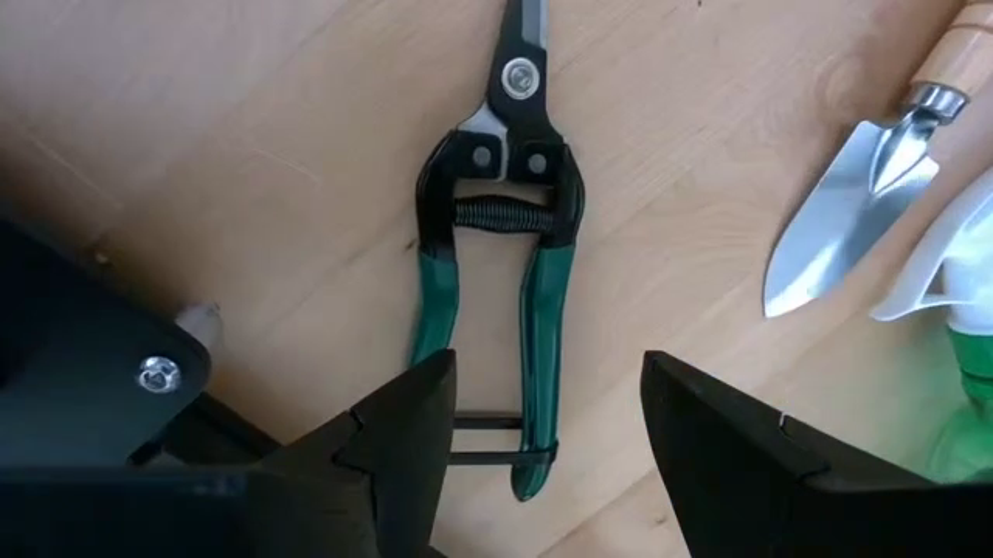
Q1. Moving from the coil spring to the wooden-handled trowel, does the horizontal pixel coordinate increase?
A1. yes

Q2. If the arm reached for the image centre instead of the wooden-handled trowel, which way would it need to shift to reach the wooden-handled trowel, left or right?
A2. right

